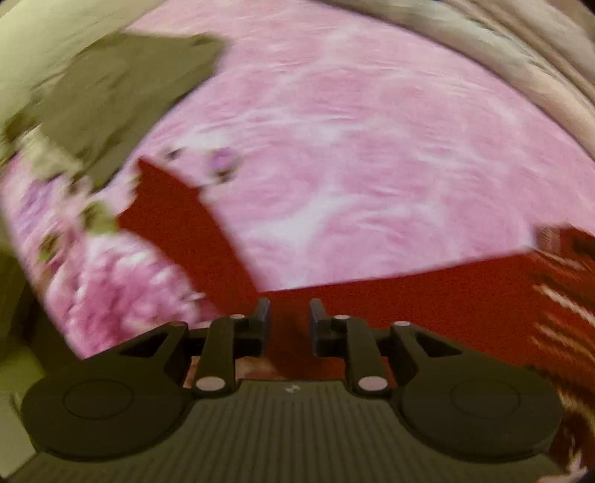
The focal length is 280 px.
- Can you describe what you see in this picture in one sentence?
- A black two-fingered gripper is held over pink flowery bedding, with a red cloth below it, an olive-green cloth at the upper left and a dark striped fabric on the right.
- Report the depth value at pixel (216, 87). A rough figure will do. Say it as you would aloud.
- thirty-five centimetres
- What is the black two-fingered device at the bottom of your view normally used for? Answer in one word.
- Gripping
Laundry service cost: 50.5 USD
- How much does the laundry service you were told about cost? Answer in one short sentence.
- The laundry service costs 50.5 USD.
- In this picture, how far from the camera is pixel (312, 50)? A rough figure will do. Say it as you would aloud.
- thirty-seven centimetres
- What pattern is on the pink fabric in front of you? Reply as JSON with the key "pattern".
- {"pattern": "floral"}
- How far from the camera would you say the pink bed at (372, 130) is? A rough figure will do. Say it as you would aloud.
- thirty-two centimetres
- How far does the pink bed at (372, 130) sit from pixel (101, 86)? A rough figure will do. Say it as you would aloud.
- forty-one centimetres
